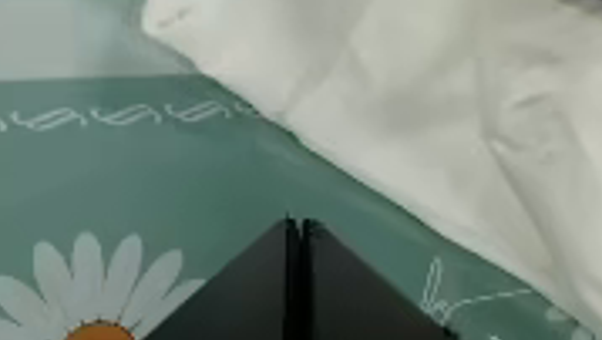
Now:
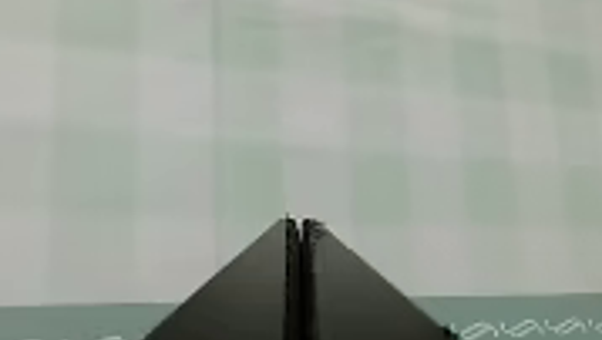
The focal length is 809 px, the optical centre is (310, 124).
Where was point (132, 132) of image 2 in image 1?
out of view
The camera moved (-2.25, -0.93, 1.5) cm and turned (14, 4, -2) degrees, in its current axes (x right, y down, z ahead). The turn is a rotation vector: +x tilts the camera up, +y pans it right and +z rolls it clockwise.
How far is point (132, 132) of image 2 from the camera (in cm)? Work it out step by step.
Match in image 1: out of view, so can't triangulate
Depth by eye ≈ 38.3 cm
